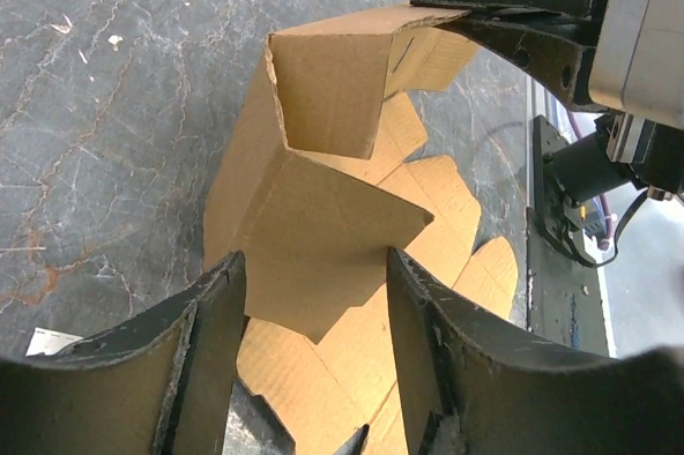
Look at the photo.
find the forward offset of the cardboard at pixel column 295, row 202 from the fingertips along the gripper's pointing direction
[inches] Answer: 0.4 inches
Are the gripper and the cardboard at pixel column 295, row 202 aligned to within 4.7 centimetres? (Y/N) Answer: Y
